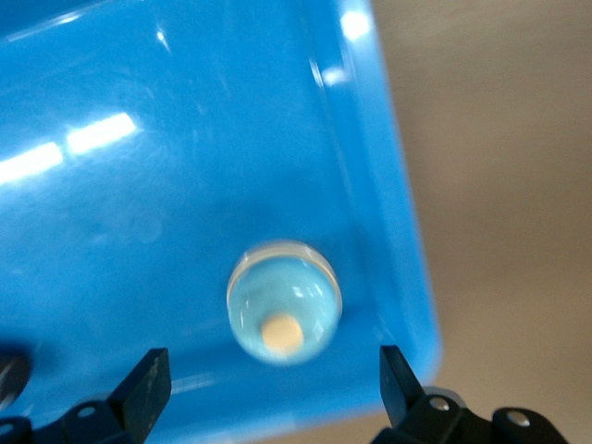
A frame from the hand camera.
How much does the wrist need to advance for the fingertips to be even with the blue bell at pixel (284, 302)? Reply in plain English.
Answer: The approach-axis offset between the TCP and the blue bell at pixel (284, 302) is 1.8 cm.
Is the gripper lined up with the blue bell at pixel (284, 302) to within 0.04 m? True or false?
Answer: True
